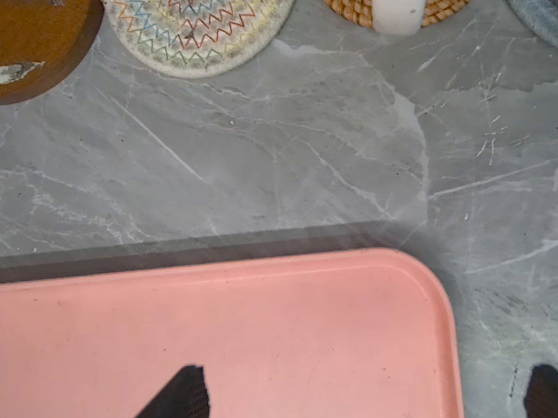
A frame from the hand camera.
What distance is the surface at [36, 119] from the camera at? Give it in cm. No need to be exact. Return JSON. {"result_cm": 25}
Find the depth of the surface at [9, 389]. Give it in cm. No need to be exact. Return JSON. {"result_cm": 25}
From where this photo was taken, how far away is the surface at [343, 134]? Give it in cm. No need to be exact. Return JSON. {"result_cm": 21}
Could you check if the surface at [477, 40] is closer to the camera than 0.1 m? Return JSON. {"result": false}
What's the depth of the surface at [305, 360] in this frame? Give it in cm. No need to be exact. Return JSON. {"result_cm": 21}
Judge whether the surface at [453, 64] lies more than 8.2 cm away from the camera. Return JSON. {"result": true}
